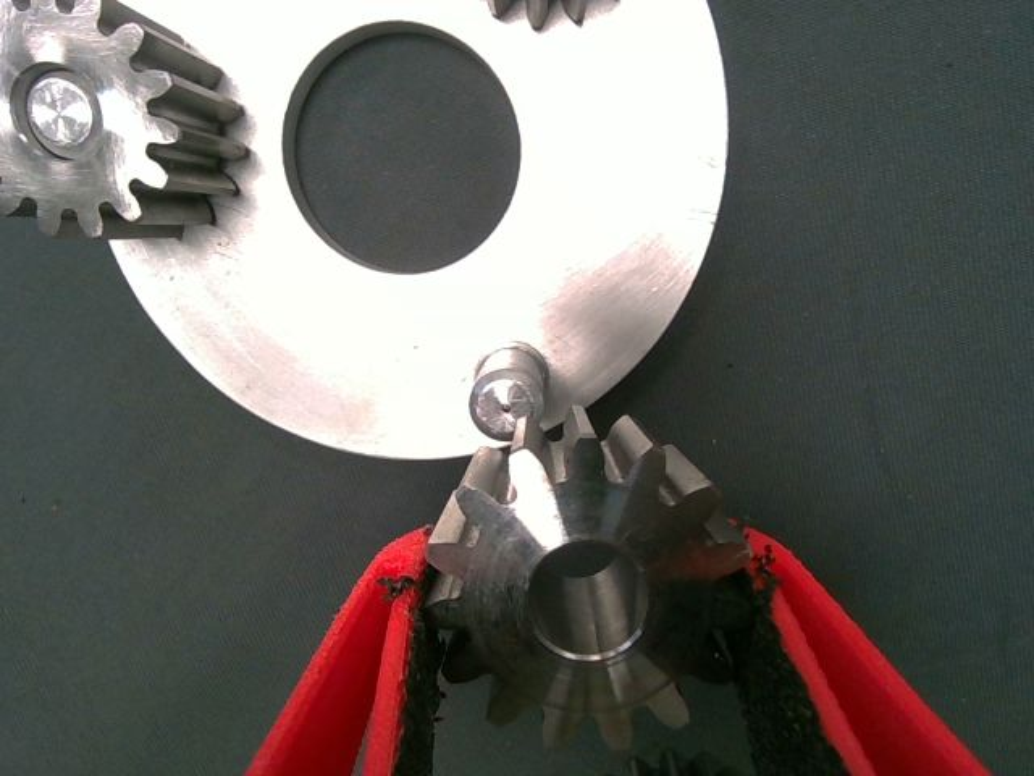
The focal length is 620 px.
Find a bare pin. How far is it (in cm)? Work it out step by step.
Pixel: (504, 393)
Opposite edges: (474, 385), (543, 400)
Apparent size = √((543 - 474)² + (400 - 385)²) = 71 px
True size ≈ 1.3 cm
Distance from the camera = focal length × true size / apparent size = 620 × 1.3 / 71 = 11.4 cm
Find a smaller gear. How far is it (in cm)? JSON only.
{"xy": [590, 607], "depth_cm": 8.0}
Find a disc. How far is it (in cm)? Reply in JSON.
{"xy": [647, 243], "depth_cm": 13.5}
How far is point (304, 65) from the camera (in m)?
0.127
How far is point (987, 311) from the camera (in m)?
0.145
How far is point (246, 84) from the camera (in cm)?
12.8
